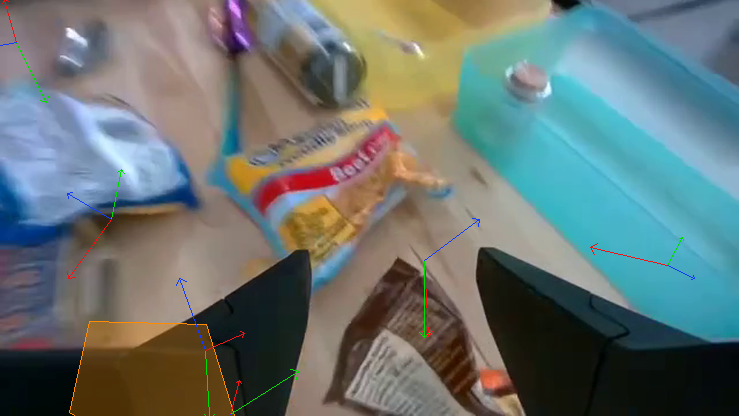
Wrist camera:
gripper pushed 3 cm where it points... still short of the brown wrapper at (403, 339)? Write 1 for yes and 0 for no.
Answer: 1
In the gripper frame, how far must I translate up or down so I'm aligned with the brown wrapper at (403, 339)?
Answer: down by 7.3 cm
